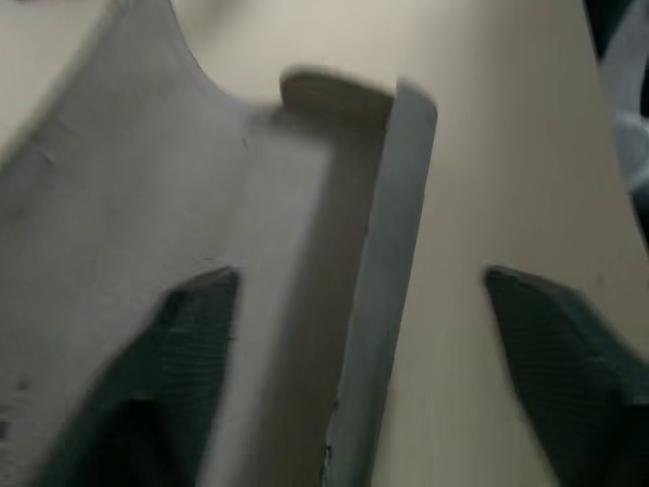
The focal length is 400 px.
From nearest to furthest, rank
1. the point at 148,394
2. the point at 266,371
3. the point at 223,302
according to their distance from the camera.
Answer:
the point at 148,394 < the point at 223,302 < the point at 266,371

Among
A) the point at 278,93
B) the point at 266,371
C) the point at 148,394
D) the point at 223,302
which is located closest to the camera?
the point at 148,394

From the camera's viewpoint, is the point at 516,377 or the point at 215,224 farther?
the point at 215,224

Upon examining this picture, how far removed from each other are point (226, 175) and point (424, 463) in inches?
4.41

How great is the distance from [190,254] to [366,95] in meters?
0.088

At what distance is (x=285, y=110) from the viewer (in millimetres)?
161

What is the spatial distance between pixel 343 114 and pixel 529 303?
10.9 cm

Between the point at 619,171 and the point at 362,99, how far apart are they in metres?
0.106

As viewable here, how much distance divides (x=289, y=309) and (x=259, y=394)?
0.088 feet

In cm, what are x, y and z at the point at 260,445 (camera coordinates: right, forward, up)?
(-1.6, 10.1, -5.1)

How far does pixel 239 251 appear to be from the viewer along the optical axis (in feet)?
0.447

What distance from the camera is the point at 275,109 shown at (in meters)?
0.159

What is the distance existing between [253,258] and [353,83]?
7.6cm

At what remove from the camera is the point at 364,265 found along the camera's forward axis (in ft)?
0.370

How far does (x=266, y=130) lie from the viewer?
0.156 meters

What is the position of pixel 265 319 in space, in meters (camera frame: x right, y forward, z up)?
(-0.018, 0.124, -0.023)

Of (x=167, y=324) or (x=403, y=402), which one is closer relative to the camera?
(x=167, y=324)

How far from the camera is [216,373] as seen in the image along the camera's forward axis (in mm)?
77

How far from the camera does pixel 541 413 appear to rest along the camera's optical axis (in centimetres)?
7.1

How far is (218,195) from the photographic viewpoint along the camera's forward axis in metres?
0.144

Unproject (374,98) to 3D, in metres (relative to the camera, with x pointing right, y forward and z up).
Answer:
(0.019, 0.154, 0.056)

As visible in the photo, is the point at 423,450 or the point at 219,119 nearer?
the point at 423,450

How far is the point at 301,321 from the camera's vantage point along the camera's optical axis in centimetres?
12.3
